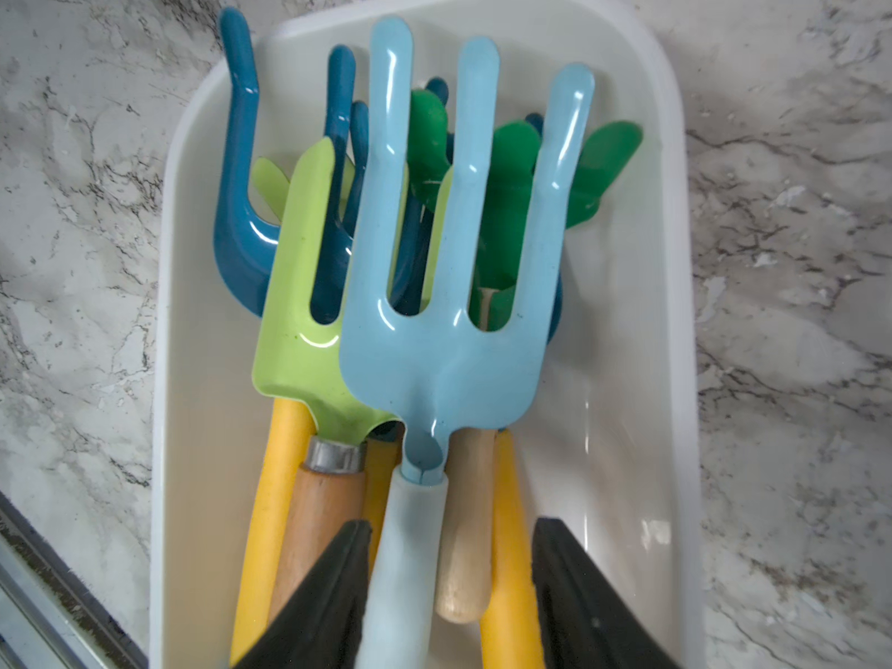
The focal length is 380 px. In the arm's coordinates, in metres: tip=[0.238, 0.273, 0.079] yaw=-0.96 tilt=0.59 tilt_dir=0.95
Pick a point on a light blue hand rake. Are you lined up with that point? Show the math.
Light blue hand rake: at (448, 374)
Spot straight below the gripper: (476, 471)
Offset right in the picture: about -0.001 m
Offset up in the picture: about 0.041 m
Picture right, in the arm's axes = (cos(yaw), sin(yaw)) = (cos(-0.96), sin(-0.96)) = (0.574, -0.819)
Picture up, in the arm's axes = (-sin(yaw), cos(yaw)) = (0.819, 0.574)
Move = offset right * picture right + offset up * picture up = -0.001 * (0.574, -0.819) + 0.041 * (0.819, 0.574) = (0.033, 0.024) m
New position = tip + move = (0.238, 0.273) + (0.033, 0.024) = (0.271, 0.297) m
Distance to move = sqrt(0.033^2 + 0.024^2) = 0.041 m
Lined up (within 0.02 m)? 0.041 >= 0.02, so no
